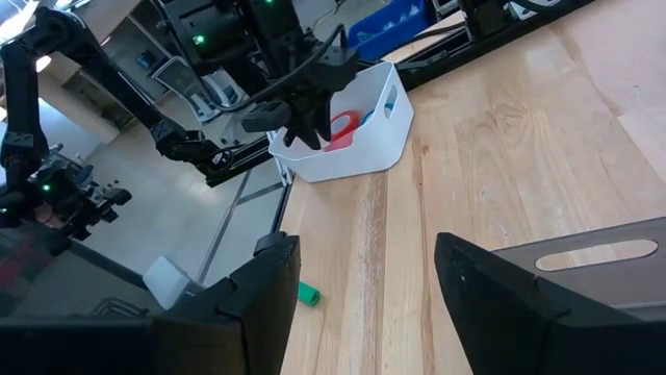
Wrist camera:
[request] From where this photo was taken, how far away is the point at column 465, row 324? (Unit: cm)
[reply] 8.6 cm
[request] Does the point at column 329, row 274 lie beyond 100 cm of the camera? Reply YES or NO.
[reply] NO
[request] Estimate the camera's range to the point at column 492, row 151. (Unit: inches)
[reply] 14.4 in
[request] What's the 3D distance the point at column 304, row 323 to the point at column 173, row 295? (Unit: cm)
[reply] 62.9 cm
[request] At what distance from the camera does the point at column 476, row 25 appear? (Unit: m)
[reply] 0.473 m
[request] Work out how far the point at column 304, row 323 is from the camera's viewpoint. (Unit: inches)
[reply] 14.6 in
